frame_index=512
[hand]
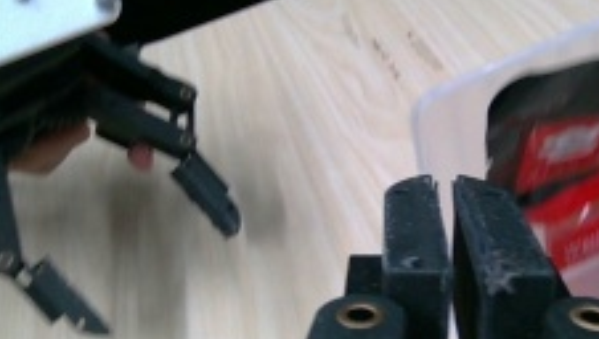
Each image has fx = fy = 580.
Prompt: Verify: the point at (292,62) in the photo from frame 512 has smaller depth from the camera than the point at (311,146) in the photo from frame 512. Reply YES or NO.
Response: NO.

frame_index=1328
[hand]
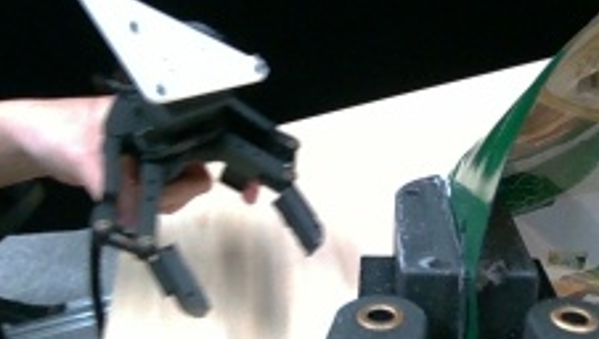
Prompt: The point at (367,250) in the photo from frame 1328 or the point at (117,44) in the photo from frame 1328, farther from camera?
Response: The point at (367,250) in the photo from frame 1328.

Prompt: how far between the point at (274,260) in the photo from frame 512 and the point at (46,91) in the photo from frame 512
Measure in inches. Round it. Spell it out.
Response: Five inches.

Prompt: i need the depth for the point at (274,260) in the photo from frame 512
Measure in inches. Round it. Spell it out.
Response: Eleven inches.

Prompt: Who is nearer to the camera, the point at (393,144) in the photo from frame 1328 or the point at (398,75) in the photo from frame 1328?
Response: The point at (393,144) in the photo from frame 1328.

